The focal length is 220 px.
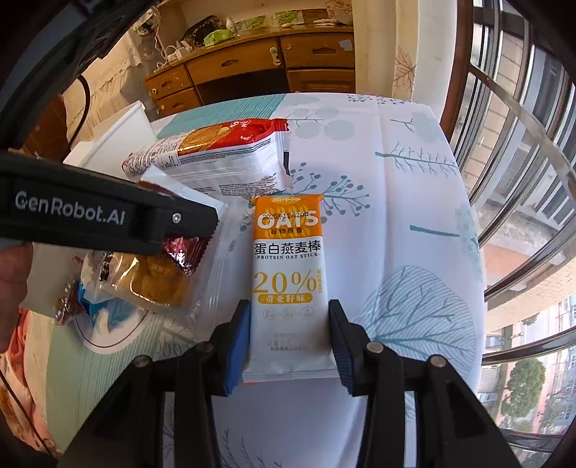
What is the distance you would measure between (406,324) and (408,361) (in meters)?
0.041

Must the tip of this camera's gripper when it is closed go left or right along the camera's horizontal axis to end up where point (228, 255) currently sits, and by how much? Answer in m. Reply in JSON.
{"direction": "left", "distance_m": 0.042}

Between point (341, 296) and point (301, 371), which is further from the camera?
point (341, 296)

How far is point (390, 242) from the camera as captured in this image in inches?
5.12

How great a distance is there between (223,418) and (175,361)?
60 mm

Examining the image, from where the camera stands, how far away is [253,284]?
11.2cm

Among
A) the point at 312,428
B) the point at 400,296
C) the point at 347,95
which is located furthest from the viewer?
the point at 347,95

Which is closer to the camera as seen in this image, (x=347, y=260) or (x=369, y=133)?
(x=347, y=260)

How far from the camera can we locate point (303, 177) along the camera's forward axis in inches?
6.68

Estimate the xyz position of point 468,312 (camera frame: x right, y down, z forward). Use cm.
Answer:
(11.0, 3.9, 9.7)

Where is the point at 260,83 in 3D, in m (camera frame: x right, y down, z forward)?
(-0.143, -0.845, 0.884)

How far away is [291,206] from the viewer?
0.130 m

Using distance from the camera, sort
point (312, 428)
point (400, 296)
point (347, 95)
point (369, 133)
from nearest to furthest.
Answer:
point (312, 428) < point (400, 296) < point (369, 133) < point (347, 95)

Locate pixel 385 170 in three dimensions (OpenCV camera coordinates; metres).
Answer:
(0.079, -0.064, 0.160)

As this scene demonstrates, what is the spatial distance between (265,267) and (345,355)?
0.061 m

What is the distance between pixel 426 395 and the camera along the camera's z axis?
0.052 metres

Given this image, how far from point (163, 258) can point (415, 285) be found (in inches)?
5.79

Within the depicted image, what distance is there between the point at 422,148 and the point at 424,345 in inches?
6.83

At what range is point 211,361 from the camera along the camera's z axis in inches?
2.79

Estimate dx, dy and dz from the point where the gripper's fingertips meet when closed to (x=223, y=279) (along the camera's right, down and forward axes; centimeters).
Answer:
(-4.3, -1.7, 0.7)

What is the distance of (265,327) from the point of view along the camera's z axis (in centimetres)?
10.4

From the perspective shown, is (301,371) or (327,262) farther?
(327,262)

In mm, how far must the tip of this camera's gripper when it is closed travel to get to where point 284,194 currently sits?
82

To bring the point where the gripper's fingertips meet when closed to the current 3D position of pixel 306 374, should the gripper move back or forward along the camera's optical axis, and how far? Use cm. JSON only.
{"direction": "back", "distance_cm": 3.3}

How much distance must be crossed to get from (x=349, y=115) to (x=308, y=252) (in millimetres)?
188

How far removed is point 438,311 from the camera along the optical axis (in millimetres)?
103

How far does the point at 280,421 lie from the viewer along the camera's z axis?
3.61 inches
